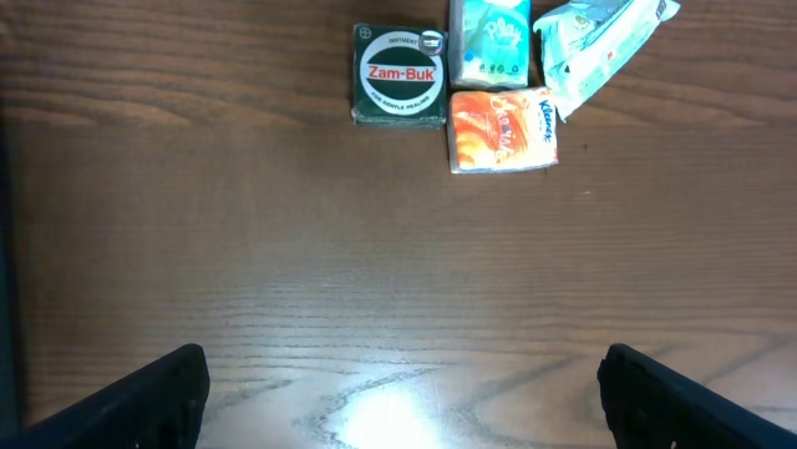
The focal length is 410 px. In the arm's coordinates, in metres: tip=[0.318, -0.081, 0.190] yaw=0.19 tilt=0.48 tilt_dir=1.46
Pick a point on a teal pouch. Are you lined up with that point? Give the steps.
Teal pouch: at (595, 30)
Where the gripper would land: (357, 271)
Error right in the image ~ 0.153 m
Error up in the image ~ 0.165 m
Image right, in the arm's axes = (cos(yaw), sin(yaw)) = (cos(0.19), sin(0.19)) = (0.982, 0.189)
Image up, in the arm's axes = (-sin(yaw), cos(yaw)) = (-0.189, 0.982)
Move = error right * image right + error up * image up = 0.153 * (0.982, 0.189) + 0.165 * (-0.189, 0.982) = (0.119, 0.191) m
New position = tip + move = (0.318, -0.081) + (0.119, 0.191) = (0.437, 0.110) m
Length of the move = sqrt(0.119**2 + 0.191**2) = 0.225 m
Lined up (within 0.02 m)? 0.225 >= 0.02, so no
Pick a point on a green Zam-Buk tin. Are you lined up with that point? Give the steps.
Green Zam-Buk tin: at (400, 57)
Where the gripper would land: (357, 271)
Error right in the image ~ 0.025 m
Error up in the image ~ 0.145 m
Image right, in the arm's axes = (cos(yaw), sin(yaw)) = (cos(0.19), sin(0.19)) = (0.982, 0.189)
Image up, in the arm's axes = (-sin(yaw), cos(yaw)) = (-0.189, 0.982)
Move = error right * image right + error up * image up = 0.025 * (0.982, 0.189) + 0.145 * (-0.189, 0.982) = (-0.003, 0.147) m
New position = tip + move = (0.318, -0.081) + (-0.003, 0.147) = (0.315, 0.066) m
Length of the move = sqrt((-0.003)**2 + 0.147**2) = 0.147 m
Lined up (within 0.02 m)? 0.147 >= 0.02, so no
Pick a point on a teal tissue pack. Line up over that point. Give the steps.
Teal tissue pack: at (491, 23)
Where the gripper would land: (357, 271)
Error right in the image ~ 0.084 m
Error up in the image ~ 0.169 m
Image right, in the arm's axes = (cos(yaw), sin(yaw)) = (cos(0.19), sin(0.19)) = (0.982, 0.189)
Image up, in the arm's axes = (-sin(yaw), cos(yaw)) = (-0.189, 0.982)
Move = error right * image right + error up * image up = 0.084 * (0.982, 0.189) + 0.169 * (-0.189, 0.982) = (0.051, 0.182) m
New position = tip + move = (0.318, -0.081) + (0.051, 0.182) = (0.369, 0.101) m
Length of the move = sqrt(0.051**2 + 0.182**2) = 0.189 m
Lined up already (within 0.02 m)? 0.189 >= 0.02, so no
